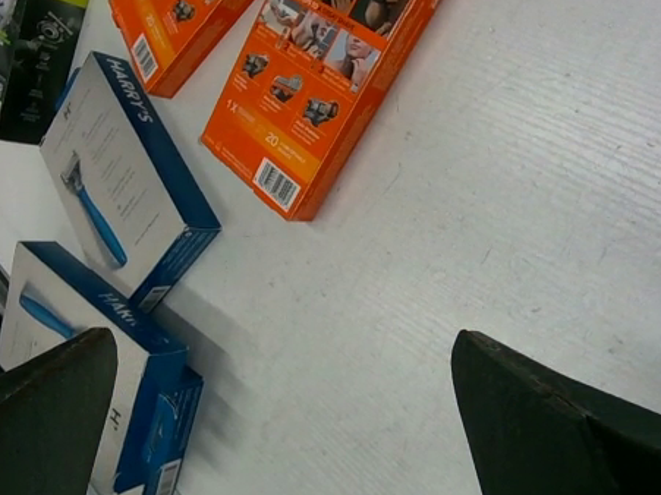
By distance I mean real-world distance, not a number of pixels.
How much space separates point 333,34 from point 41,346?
0.313 m

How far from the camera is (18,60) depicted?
492 millimetres

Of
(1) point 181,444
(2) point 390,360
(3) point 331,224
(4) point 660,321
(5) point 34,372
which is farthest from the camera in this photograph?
(1) point 181,444

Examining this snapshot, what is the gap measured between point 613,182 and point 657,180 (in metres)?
0.017

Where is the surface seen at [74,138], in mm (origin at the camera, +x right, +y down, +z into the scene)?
(-212, -90, 462)

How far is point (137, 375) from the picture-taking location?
358 millimetres

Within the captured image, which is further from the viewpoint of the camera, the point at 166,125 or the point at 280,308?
the point at 166,125

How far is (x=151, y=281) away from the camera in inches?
16.35

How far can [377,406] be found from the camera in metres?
0.334

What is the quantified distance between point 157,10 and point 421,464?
0.355m

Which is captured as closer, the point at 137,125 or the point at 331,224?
the point at 331,224

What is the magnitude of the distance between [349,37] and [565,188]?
0.451 ft

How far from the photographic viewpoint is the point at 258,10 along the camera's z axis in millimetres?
390

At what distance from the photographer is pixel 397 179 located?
329 millimetres

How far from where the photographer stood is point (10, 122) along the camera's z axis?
51.1 cm

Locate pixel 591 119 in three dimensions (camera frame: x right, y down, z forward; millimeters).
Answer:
(118, -58, 272)

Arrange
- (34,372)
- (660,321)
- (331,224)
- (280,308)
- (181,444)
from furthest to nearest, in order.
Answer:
(181,444) → (280,308) → (331,224) → (660,321) → (34,372)

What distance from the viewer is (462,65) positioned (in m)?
0.307

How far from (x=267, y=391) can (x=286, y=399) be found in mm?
17

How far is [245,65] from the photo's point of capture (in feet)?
1.190

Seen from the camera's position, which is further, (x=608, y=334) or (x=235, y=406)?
(x=235, y=406)

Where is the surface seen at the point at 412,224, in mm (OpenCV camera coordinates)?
(44, -12, 323)

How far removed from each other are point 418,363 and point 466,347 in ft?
0.611
